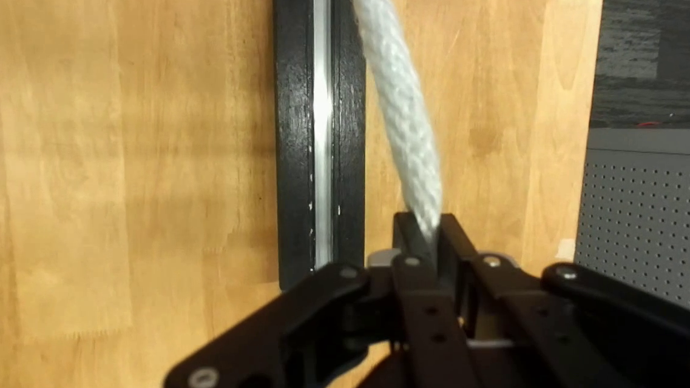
**Question:** Pixel (x=681, y=187) or pixel (x=201, y=260): which one is farther away from the camera?
A: pixel (x=201, y=260)
B: pixel (x=681, y=187)
**Answer:** B

**Question:** depth of pixel (x=307, y=162)
A: 23 cm
B: 16 cm
C: 33 cm
D: 11 cm
**Answer:** C

**Question:** Pixel (x=29, y=215) is how far from the camera?
A: 33 cm
B: 55 cm
**Answer:** A

**Question:** Let me know how far beyond pixel (x=423, y=353) pixel (x=286, y=79) sits along the viewing direction.
A: 23 cm
B: 42 cm
**Answer:** A

**Question:** From this vantage point, how far off is pixel (x=593, y=146)?
A: 188 cm
B: 111 cm
**Answer:** B

